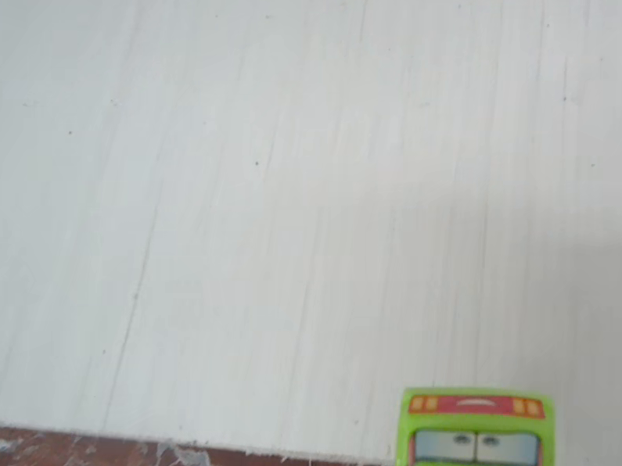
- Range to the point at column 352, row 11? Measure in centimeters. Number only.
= 21.0
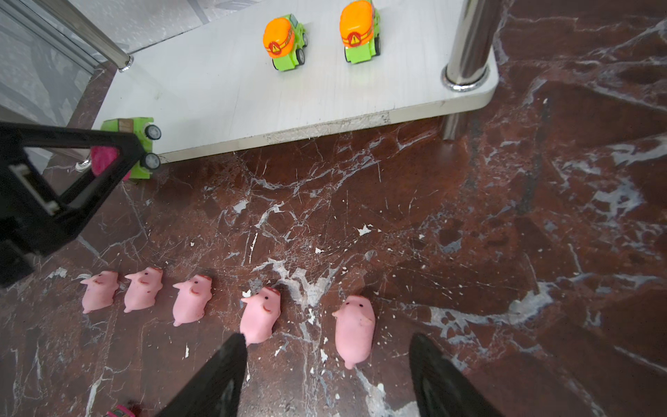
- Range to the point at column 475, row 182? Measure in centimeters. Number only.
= 20.9
